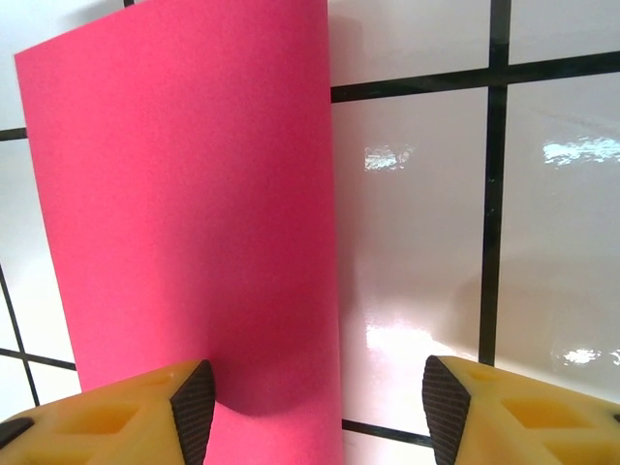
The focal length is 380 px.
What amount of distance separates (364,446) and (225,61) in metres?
0.120

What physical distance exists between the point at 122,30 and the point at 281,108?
0.167 feet

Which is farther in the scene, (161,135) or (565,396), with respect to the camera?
(161,135)

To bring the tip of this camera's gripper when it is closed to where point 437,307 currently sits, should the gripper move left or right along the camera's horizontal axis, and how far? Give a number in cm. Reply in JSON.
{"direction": "right", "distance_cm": 3.2}

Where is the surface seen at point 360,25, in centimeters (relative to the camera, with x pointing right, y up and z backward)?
(1.2, 5.1, -9.2)

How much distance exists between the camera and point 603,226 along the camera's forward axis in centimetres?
8.4

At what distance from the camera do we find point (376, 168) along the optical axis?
9.9 cm

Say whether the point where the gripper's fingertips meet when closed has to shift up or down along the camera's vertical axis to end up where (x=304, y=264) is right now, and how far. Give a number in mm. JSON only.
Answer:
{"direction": "up", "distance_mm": 27}

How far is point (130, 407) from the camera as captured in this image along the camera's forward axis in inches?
2.74

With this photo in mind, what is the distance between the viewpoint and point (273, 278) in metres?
0.101

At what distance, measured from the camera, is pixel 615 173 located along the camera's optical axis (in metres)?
0.081

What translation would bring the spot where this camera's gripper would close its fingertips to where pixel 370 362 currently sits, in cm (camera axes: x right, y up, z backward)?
(1.6, -0.3, -2.1)

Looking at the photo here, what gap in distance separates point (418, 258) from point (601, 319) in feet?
0.144

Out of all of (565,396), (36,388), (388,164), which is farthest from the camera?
(36,388)

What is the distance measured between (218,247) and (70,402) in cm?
4.8

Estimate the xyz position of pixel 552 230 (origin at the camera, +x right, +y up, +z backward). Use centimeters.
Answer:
(5.6, 0.2, -8.8)

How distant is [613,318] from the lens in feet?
0.288

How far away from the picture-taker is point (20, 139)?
0.473 feet

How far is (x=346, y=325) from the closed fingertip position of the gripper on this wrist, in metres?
0.024

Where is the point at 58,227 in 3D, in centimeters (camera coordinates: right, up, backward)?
(-8.6, 0.3, -13.0)

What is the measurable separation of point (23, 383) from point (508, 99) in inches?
9.29

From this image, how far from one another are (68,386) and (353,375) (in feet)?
0.457

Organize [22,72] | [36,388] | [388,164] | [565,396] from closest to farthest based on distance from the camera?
[565,396]
[388,164]
[22,72]
[36,388]

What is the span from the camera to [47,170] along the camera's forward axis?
125 millimetres

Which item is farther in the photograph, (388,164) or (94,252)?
(94,252)

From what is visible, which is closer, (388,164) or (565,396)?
(565,396)

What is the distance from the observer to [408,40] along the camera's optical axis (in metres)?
0.089
